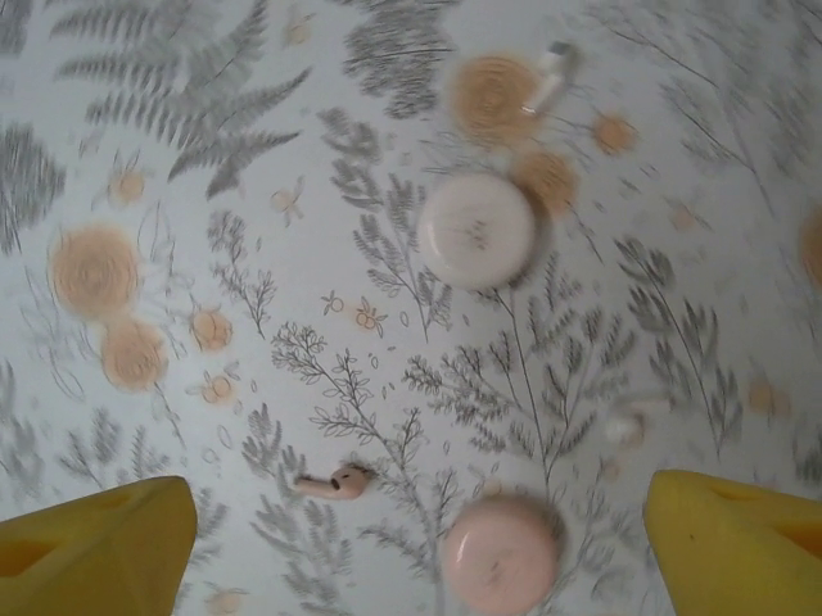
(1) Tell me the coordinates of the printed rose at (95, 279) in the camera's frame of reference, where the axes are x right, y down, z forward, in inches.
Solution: (-5.6, -0.5, 8.8)
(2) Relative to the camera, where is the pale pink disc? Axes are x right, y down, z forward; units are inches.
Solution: (1.4, 3.9, 8.3)
